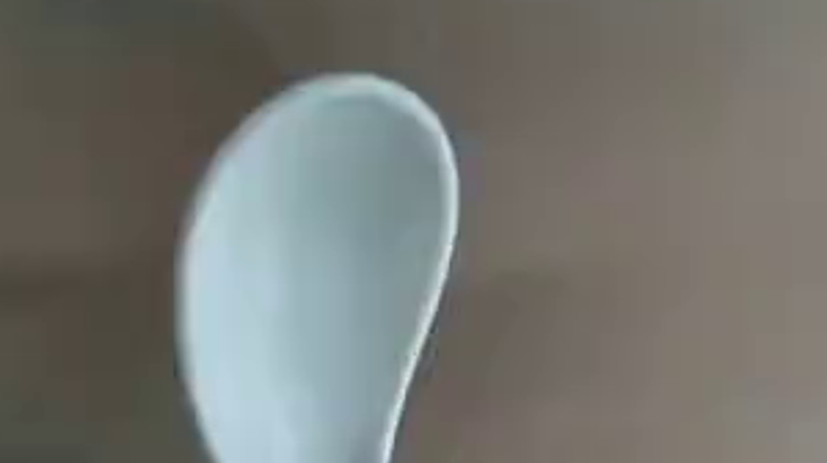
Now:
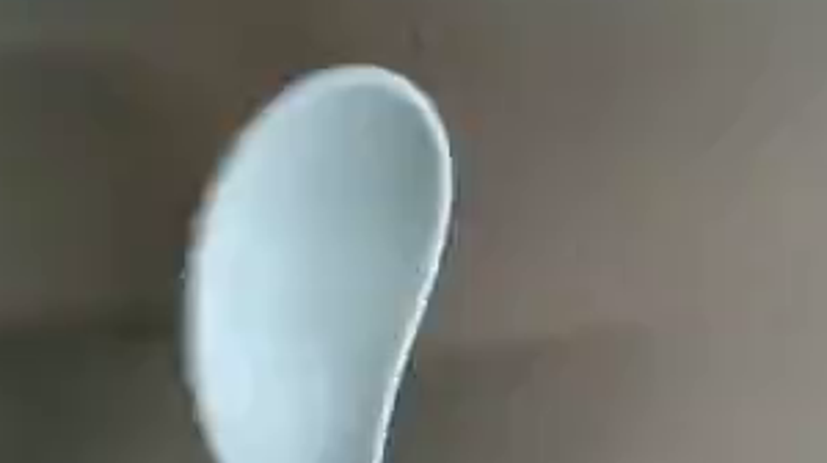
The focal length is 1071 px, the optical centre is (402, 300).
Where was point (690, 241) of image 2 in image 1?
[649, 201]
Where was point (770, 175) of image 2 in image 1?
[712, 146]
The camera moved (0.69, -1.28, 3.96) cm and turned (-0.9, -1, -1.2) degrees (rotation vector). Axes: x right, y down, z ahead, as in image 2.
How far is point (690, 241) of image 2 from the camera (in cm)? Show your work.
Match in image 1: (649, 201)
Lens distortion: small
With the camera's turn undone = (649, 201) rotated by (0.9, 1, 1.2) degrees = (671, 189)
Disparity in y = 189 - 241 = -52 px
Pixels from centre = 189 - 300 = -111 px
Depth = (focal length * move down - pixels from centre * move ahead) / disparity = (1071 * (-1.28) - (-111) * 3.96) / (-52) = (-1370.88 - (-439.56)) / (-52) = -931.32 / (-52) = 17.9 cm
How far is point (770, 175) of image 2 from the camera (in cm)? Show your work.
Match in image 1: (712, 146)
Lens distortion: small
With the camera's turn undone = (712, 146) rotated by (0.9, 1, 1.2) degrees = (736, 135)
Disparity in y = 135 - 175 = -40 px
Pixels from centre = 135 - 300 = -165 px
Depth = (focal length * move down - pixels from centre * move ahead) / disparity = (1071 * (-1.28) - (-165) * 3.96) / (-40) = (-1370.88 - (-653.4)) / (-40) = -717.48 / (-40) = 17.9 cm
